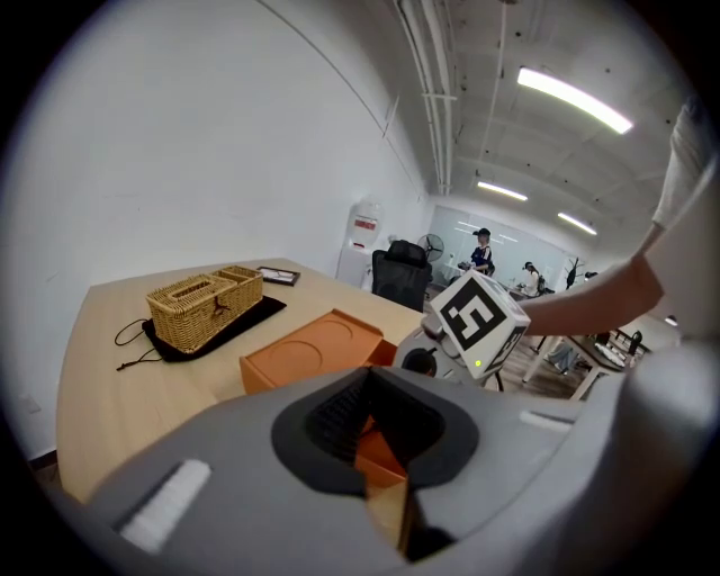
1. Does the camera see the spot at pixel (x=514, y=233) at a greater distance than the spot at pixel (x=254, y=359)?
Yes
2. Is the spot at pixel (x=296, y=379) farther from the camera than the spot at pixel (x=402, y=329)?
No
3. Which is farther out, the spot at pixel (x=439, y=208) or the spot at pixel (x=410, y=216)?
The spot at pixel (x=439, y=208)
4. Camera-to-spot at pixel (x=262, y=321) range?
40.1 cm
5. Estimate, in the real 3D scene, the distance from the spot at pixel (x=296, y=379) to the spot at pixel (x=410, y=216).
351.8 cm
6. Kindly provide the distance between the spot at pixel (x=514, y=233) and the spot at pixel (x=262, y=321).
569.9 cm
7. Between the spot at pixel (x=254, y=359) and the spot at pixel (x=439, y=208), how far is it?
524.6 cm
